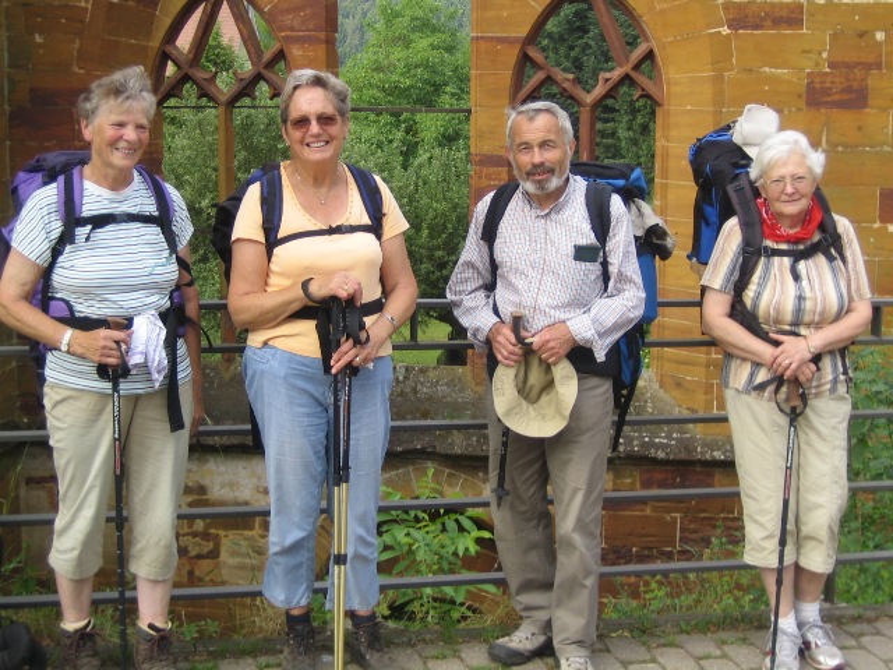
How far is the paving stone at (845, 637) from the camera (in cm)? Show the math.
Opposite edges: (835, 624), (847, 648)
Real size ~ 9.2 cm
Apparent size = sqrt((847 - 835)**2 + (648 - 624)**2) = 27 px
Focal length ~ 1350 px
Depth = focal length * real size / apparent size = 1350 * 9.2 / 27 = 460.0 cm
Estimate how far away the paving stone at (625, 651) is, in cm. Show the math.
Opposite edges: (605, 640), (652, 658)
Real size ~ 16.7 cm
Apparent size = sqrt((652 - 605)**2 + (658 - 640)**2) = 50 px
Depth = focal length * real size / apparent size = 1350 * 16.7 / 50 = 450.9 cm
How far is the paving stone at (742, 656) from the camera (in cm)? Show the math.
Opposite edges: (726, 655), (763, 655)
Real size ~ 12.1 cm
Apparent size = 763 - 726 = 37 px
Depth = focal length * real size / apparent size = 1350 * 12.1 / 37 = 441.5 cm
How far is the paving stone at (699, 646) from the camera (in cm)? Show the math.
Opposite edges: (683, 647), (718, 645)
Real size ~ 11.9 cm
Apparent size = sqrt((718 - 683)**2 + (647 - 645)**2) = 35 px
Depth = focal length * real size / apparent size = 1350 * 11.9 / 35 = 459.0 cm
